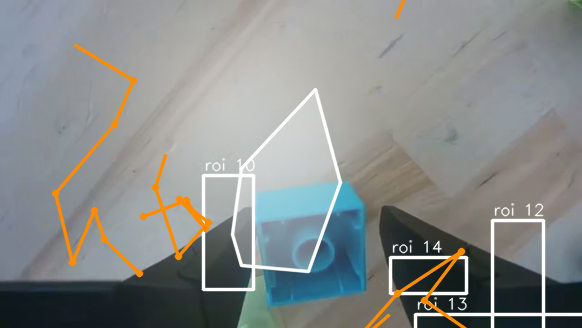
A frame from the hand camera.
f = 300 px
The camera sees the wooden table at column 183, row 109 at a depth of 0.091m.
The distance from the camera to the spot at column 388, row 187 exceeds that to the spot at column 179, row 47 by 0.021m.
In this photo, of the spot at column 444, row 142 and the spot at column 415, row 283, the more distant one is the spot at column 444, row 142.
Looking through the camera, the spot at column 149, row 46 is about 0.084m away.
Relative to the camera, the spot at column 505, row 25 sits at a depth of 0.091m.
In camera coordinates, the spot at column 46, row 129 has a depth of 0.089m.
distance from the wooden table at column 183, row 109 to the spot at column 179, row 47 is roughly 0.018m
